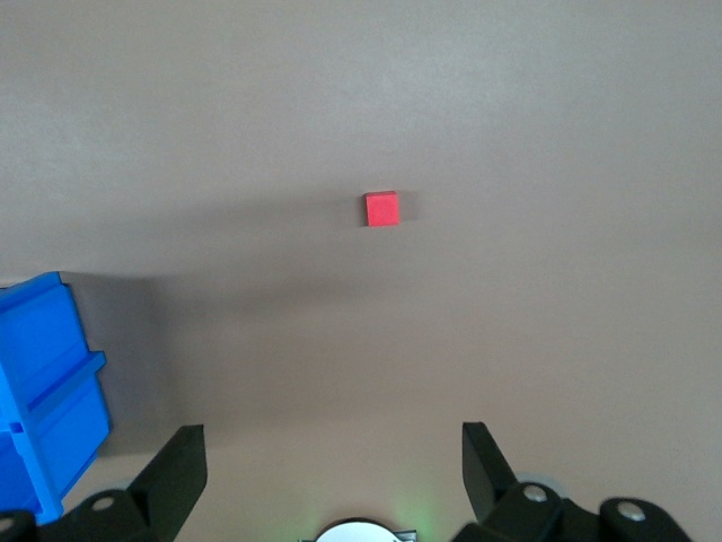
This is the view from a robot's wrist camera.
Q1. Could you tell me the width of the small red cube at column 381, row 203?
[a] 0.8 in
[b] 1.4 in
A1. b

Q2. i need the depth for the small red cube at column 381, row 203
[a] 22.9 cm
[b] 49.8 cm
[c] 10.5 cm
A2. b

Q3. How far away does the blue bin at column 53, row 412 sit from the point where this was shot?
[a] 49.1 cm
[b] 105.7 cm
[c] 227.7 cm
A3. a

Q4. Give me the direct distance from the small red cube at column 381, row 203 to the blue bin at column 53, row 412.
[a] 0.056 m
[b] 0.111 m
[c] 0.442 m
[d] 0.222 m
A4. c

